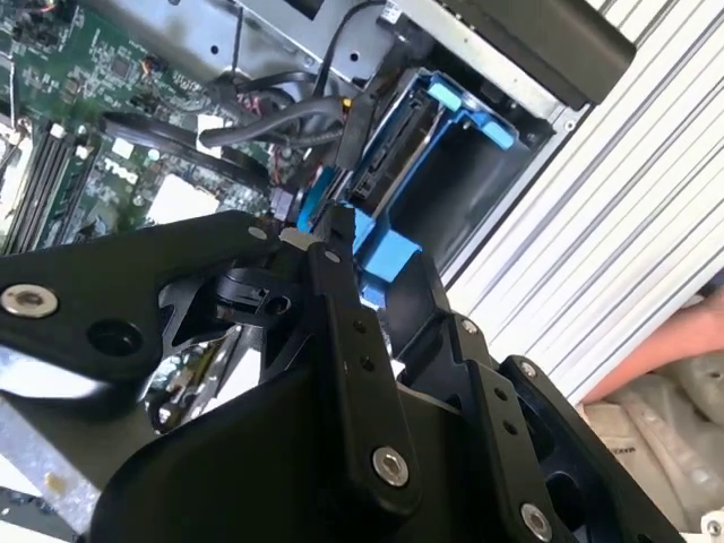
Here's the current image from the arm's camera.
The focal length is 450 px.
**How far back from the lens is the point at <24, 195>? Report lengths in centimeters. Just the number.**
34.5

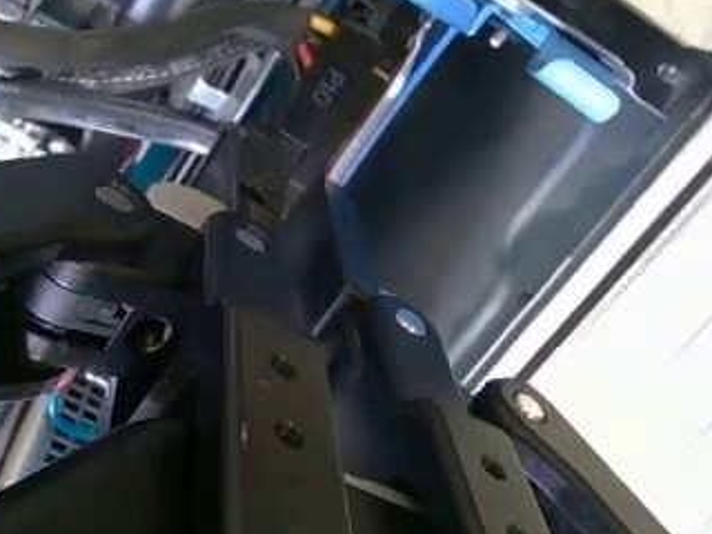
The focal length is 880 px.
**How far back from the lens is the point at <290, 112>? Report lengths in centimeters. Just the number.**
15.9

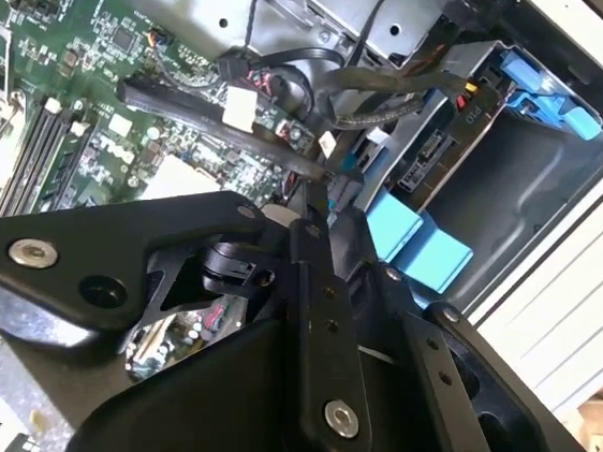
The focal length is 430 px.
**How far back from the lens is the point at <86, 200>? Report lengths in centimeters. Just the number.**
32.8

